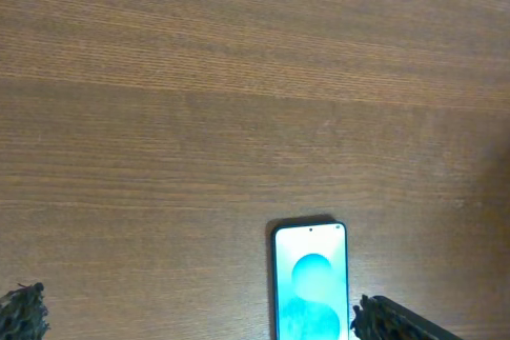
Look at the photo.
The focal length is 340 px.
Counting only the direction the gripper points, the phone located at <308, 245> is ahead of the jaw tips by 19.5 centimeters.
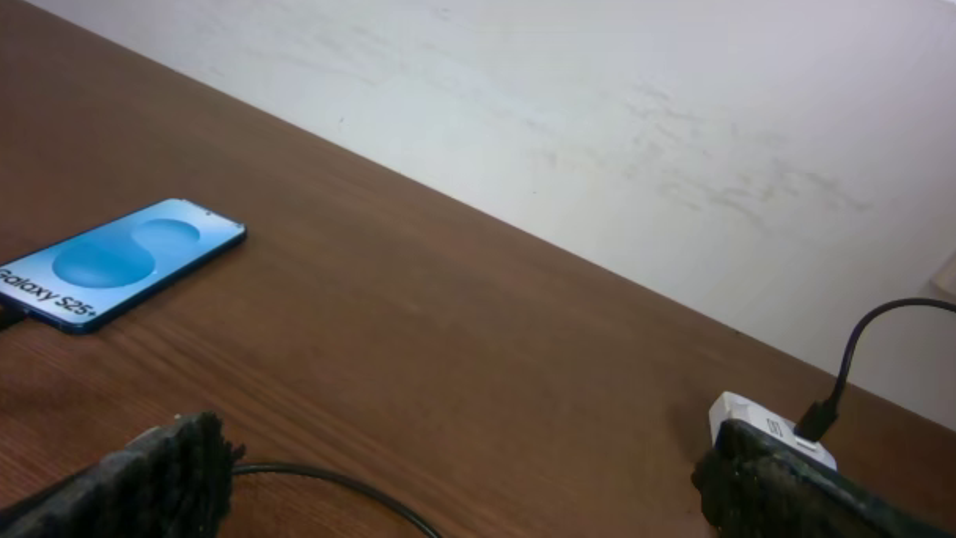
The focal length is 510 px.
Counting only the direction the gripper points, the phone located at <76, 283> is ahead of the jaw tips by 20.3 centimeters.
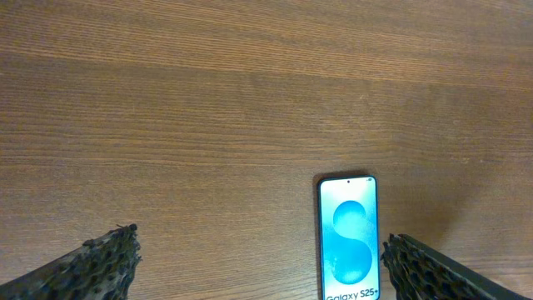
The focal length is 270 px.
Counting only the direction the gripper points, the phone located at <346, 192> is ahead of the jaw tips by 19.6 centimeters.
